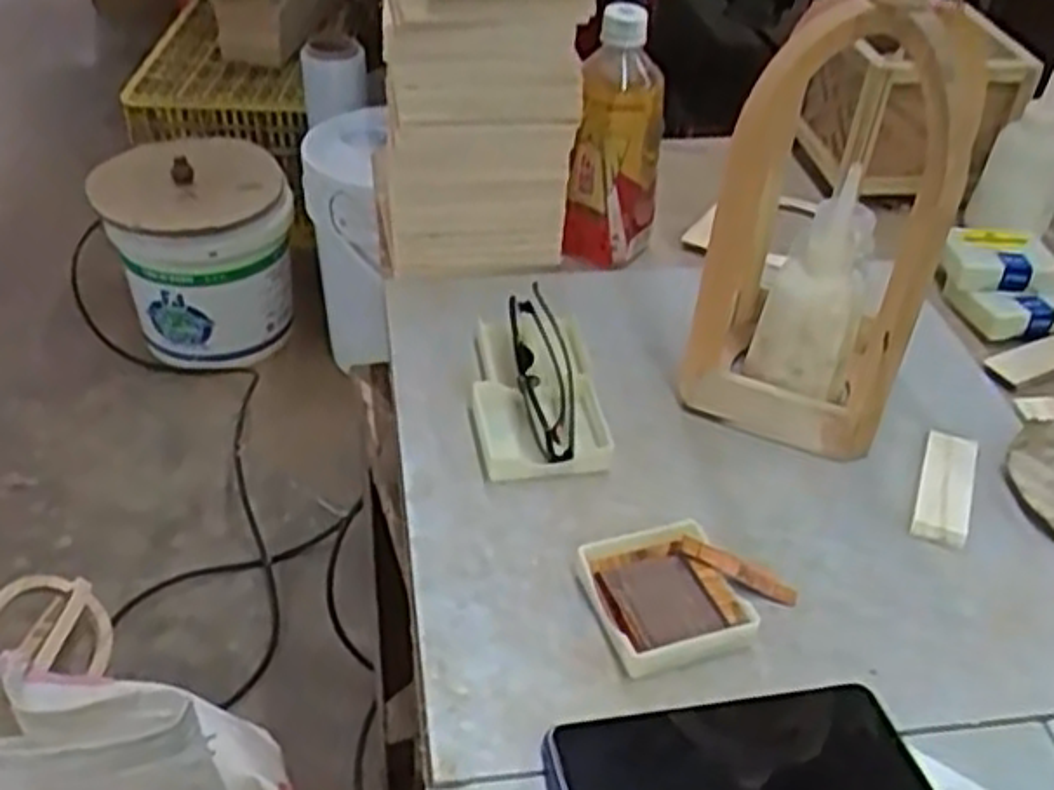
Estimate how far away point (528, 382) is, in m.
0.650
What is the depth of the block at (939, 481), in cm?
63.5
